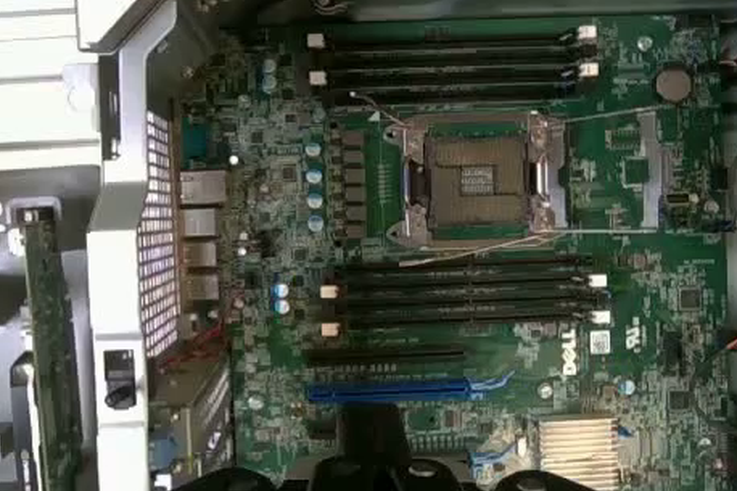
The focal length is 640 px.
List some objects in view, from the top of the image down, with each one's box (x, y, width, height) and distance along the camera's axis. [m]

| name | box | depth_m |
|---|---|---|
| black RAM slot | [327, 29, 270, 29] | 0.349 |
| black RAM slot | [315, 45, 280, 27] | 0.353 |
| black RAM slot | [327, 60, 249, 29] | 0.352 |
| black RAM slot | [328, 72, 250, 33] | 0.354 |
| black RAM slot | [341, 256, 251, 35] | 0.352 |
| black RAM slot | [340, 283, 257, 29] | 0.355 |
| black RAM slot | [348, 301, 243, 31] | 0.356 |
| black RAM slot | [304, 345, 161, 22] | 0.356 |
| blue expansion slot | [306, 373, 206, 31] | 0.352 |

